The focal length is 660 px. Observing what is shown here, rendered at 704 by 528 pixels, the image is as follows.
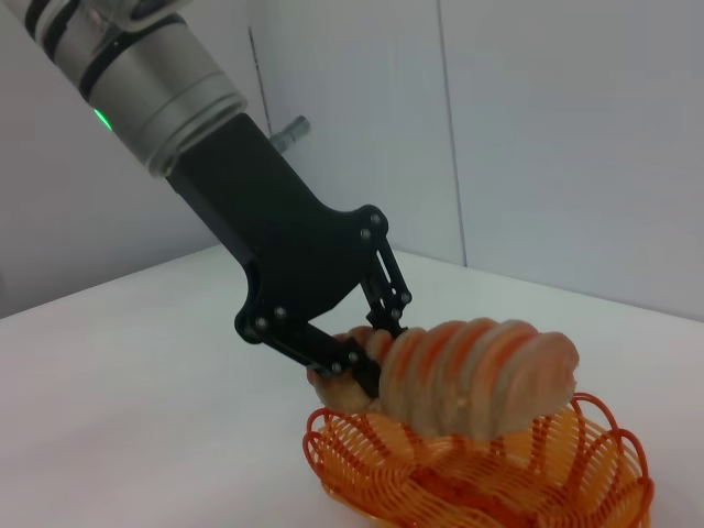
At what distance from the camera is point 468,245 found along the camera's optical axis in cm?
73.1

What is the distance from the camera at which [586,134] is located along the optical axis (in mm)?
556

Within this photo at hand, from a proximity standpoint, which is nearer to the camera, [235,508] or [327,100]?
[235,508]

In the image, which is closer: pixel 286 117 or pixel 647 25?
pixel 647 25

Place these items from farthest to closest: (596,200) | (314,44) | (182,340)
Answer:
(314,44) > (182,340) > (596,200)

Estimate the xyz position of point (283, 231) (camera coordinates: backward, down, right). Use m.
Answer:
(-0.283, -0.015, -0.032)

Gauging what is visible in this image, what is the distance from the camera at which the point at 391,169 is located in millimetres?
801

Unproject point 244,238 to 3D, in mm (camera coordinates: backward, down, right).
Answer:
(-279, -12, -48)

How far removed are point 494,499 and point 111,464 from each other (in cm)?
28.2

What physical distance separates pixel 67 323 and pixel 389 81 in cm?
47.1

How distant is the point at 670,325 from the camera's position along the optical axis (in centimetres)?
54.1

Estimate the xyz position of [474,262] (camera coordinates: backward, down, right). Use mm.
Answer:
(-731, -4, 127)

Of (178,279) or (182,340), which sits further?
(178,279)

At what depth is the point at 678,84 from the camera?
47.8cm

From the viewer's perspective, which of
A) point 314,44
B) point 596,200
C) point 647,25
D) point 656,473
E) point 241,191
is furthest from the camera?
point 314,44

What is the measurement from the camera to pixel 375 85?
768mm

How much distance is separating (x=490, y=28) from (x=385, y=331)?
1.246 ft

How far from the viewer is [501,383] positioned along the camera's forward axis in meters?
0.279

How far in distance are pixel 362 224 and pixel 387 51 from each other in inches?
19.01

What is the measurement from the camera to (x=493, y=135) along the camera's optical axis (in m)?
0.641

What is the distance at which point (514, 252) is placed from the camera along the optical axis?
67.6 centimetres

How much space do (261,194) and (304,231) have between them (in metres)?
0.024

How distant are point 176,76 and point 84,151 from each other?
716mm
